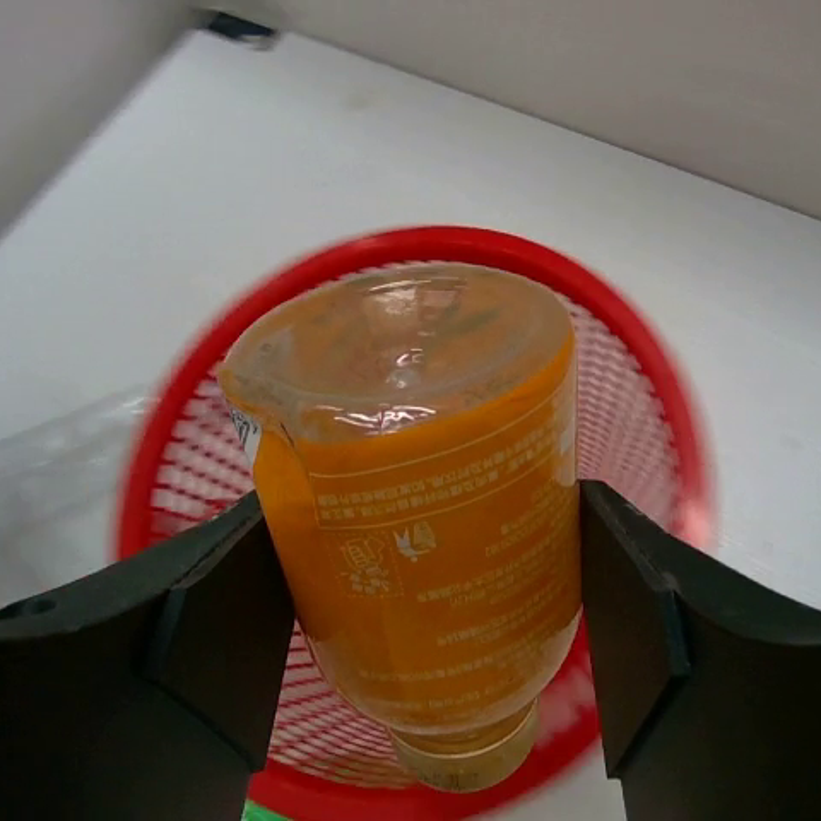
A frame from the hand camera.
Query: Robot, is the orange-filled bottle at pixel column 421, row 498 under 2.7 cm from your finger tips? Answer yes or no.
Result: no
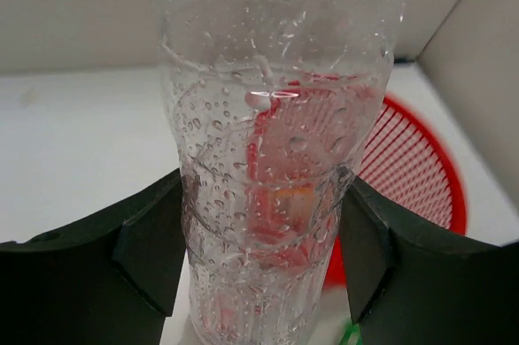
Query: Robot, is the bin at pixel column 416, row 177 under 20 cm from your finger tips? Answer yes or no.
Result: no
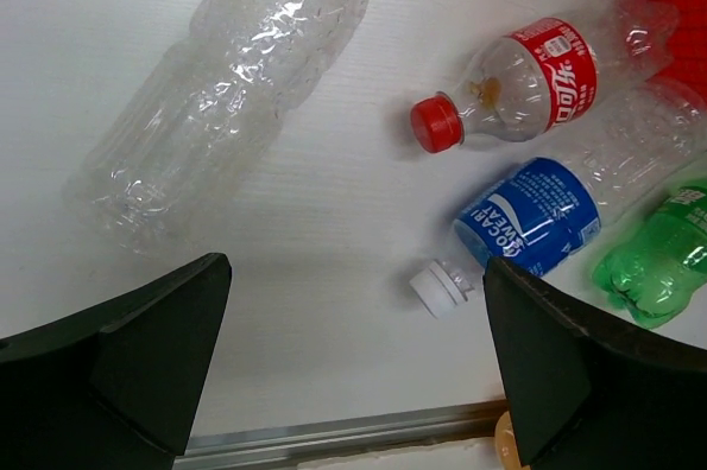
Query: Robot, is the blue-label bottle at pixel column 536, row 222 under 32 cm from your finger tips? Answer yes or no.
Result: yes
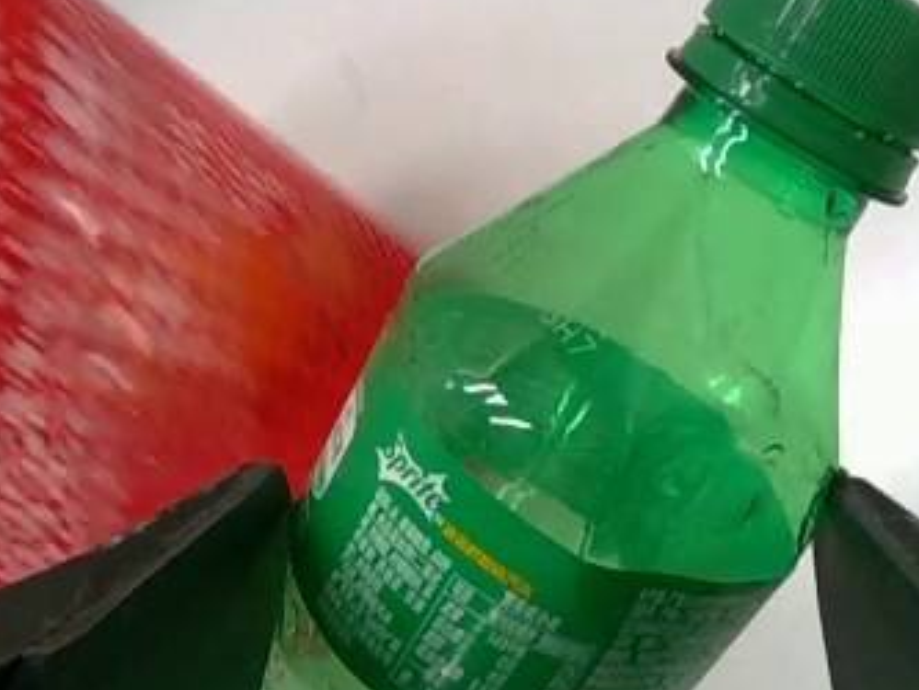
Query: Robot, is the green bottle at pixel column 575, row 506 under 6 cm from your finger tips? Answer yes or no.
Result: yes
